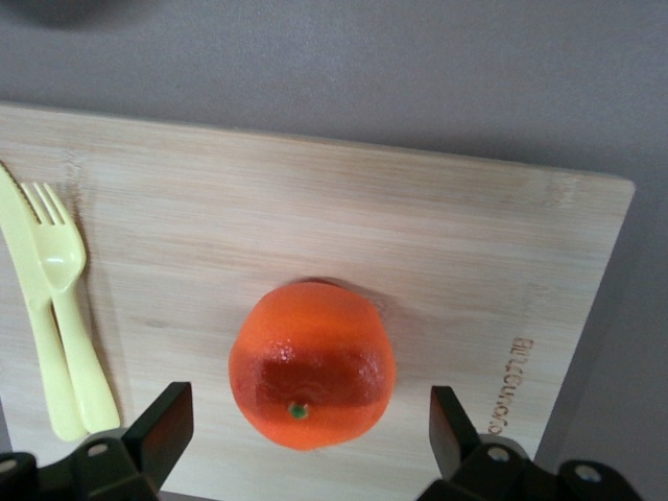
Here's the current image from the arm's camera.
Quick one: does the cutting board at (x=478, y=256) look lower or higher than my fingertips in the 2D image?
higher

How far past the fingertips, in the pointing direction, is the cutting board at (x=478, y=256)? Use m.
0.034

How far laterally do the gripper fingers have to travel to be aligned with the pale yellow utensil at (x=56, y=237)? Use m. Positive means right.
-0.133

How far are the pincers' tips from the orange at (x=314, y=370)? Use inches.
0.7

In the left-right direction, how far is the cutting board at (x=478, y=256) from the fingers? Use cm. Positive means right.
+7.8

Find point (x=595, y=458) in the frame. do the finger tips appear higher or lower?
higher

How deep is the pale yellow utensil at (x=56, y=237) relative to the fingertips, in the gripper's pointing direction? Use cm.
4.6

